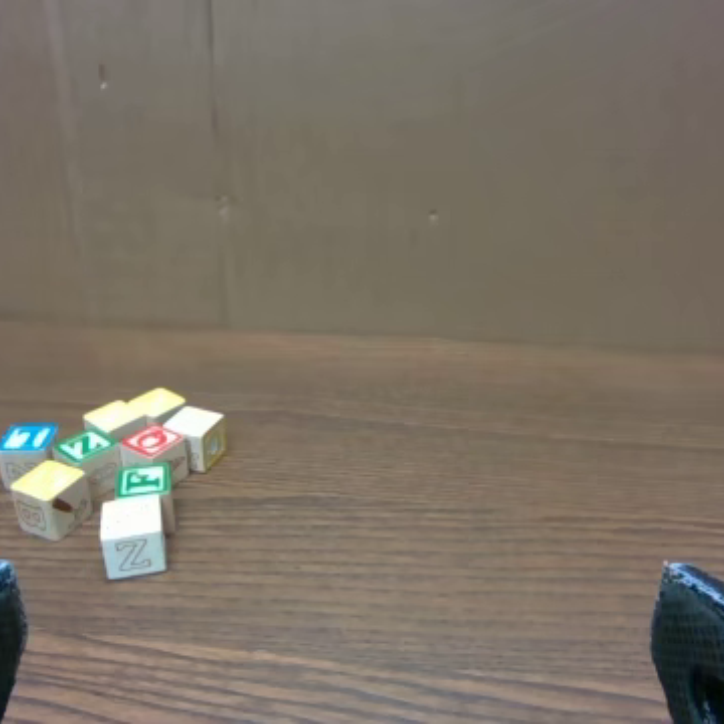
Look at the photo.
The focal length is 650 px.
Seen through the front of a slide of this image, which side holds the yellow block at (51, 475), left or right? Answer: left
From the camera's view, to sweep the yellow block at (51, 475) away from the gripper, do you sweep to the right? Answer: no
